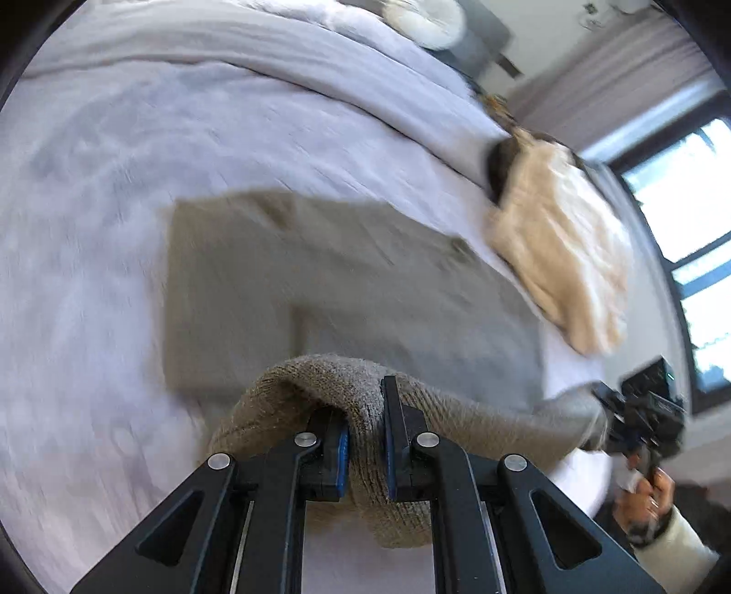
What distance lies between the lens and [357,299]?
26.2 cm

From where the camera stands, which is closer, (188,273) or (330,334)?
(188,273)

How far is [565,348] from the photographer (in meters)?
0.493

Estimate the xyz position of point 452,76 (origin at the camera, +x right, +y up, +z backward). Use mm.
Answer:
(370, 1017, -864)

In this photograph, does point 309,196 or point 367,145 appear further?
point 367,145

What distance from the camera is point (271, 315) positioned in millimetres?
211

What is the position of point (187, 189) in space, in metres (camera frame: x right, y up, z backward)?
(-0.167, 0.112, -0.203)

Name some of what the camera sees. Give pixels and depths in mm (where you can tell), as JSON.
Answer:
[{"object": "taupe knit garment", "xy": [360, 411], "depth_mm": 92}, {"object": "pale lilac bedding", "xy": [114, 192]}, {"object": "cream knit", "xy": [562, 255], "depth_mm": 401}]

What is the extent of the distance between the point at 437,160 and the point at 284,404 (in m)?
0.512

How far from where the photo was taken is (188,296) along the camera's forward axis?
0.592ft

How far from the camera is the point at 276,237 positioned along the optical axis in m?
0.235

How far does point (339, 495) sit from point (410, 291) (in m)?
0.260

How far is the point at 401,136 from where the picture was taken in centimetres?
43.0

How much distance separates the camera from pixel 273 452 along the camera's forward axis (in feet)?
0.224

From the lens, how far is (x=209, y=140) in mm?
228

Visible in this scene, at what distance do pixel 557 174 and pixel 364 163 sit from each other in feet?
1.286

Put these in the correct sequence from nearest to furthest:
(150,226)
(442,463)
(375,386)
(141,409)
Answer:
(442,463) → (375,386) → (141,409) → (150,226)

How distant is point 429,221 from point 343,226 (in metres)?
0.148
